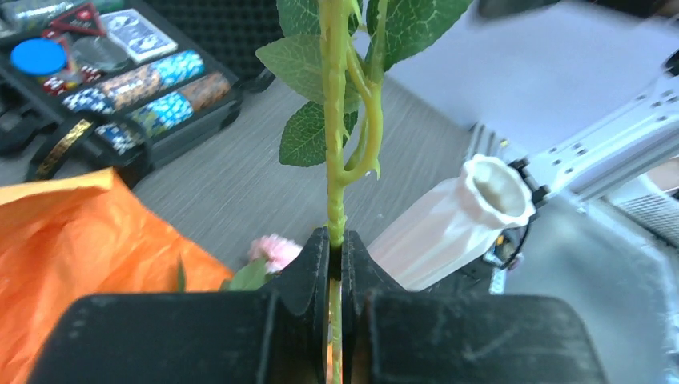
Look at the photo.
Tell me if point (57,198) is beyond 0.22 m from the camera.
yes
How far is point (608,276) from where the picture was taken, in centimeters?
approximately 67.8 cm
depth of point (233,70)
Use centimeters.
approximately 51.6 cm
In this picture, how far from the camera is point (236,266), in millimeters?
approximately 415 mm
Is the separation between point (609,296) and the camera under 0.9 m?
yes
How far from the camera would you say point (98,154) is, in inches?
approximately 14.6 in
